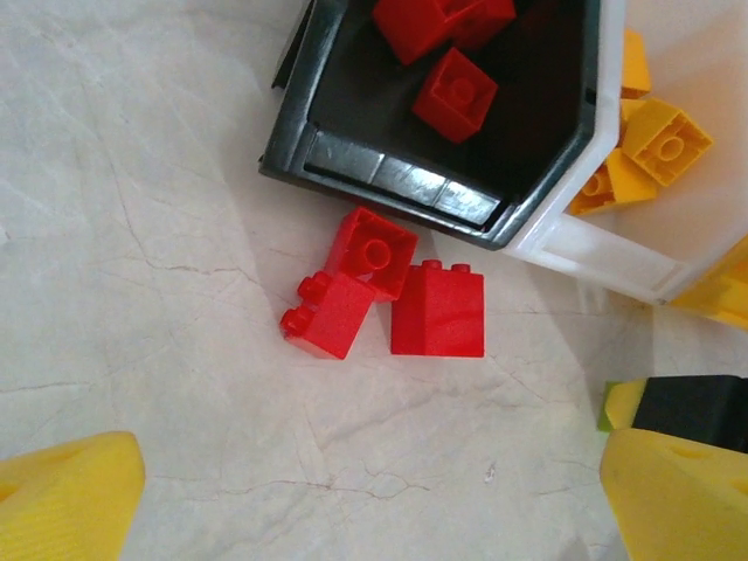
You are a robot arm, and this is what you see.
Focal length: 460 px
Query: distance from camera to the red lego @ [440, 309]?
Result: 0.199 m
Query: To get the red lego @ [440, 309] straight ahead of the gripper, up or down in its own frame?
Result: down
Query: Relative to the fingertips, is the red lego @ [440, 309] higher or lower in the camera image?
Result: higher
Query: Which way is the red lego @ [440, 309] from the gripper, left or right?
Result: right
